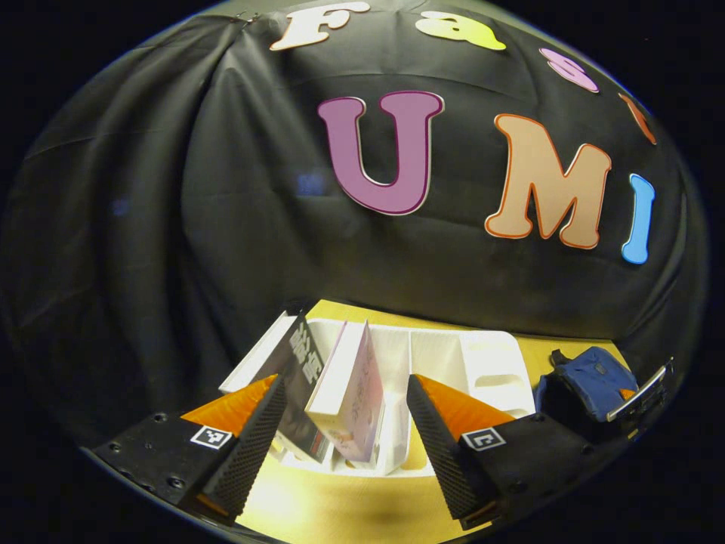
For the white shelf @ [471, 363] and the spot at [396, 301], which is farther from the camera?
the spot at [396, 301]
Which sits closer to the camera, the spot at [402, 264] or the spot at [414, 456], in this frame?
the spot at [414, 456]
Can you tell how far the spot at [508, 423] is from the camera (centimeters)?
roughly 7 centimeters
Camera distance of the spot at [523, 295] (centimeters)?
roughly 53 centimeters
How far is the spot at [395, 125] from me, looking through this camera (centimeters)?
roughly 39 centimeters
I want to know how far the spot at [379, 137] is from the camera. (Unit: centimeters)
roughly 43 centimeters
